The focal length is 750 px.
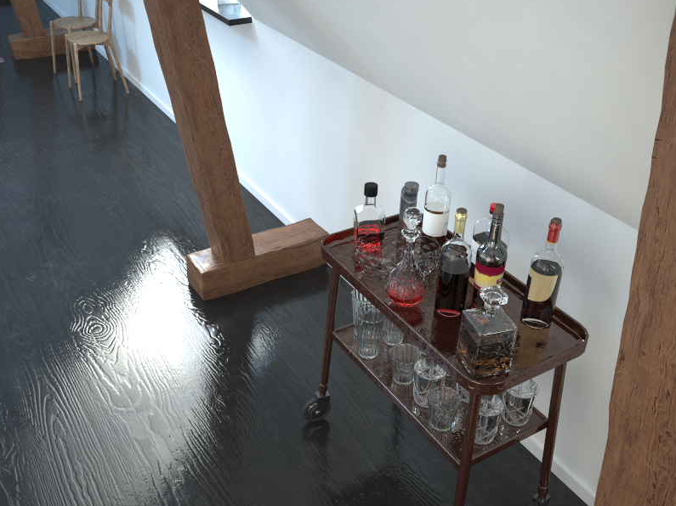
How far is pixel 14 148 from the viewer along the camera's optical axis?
4.44m

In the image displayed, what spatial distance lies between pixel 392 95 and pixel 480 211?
561mm

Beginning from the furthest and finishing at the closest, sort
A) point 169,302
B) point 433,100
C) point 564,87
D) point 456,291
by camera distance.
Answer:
point 169,302 → point 433,100 → point 456,291 → point 564,87

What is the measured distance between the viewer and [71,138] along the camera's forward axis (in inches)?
180

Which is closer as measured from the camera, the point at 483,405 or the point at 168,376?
the point at 483,405

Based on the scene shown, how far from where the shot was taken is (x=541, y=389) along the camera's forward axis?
95.4 inches

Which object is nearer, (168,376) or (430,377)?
(430,377)

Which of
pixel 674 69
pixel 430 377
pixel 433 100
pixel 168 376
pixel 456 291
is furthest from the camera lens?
pixel 168 376

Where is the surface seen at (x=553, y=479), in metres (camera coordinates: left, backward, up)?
(-0.70, -2.45, -0.73)

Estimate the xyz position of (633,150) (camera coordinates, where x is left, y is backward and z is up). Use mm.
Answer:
(-592, -1513, 205)

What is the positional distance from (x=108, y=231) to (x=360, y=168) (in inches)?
54.9

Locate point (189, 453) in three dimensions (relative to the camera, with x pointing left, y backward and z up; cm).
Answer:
(49, -250, -67)

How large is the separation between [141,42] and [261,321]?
107 inches

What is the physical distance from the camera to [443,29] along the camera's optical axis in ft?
5.69

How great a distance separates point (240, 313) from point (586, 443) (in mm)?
1473

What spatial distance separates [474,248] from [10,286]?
2168 mm

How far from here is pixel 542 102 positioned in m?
1.66

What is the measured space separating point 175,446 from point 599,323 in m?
1.41

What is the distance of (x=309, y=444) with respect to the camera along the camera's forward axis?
8.35 ft

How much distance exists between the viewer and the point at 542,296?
1.91 m

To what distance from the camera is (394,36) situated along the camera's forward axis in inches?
81.7

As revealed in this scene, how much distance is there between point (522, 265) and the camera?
2.34 metres

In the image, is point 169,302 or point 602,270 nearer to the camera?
point 602,270
